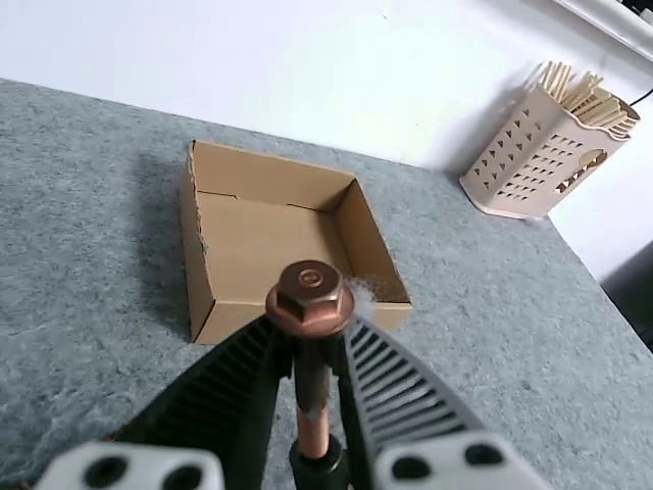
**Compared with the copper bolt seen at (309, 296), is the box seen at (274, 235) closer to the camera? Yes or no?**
No.

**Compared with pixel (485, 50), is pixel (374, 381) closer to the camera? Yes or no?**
Yes.

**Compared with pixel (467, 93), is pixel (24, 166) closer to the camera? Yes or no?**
Yes.

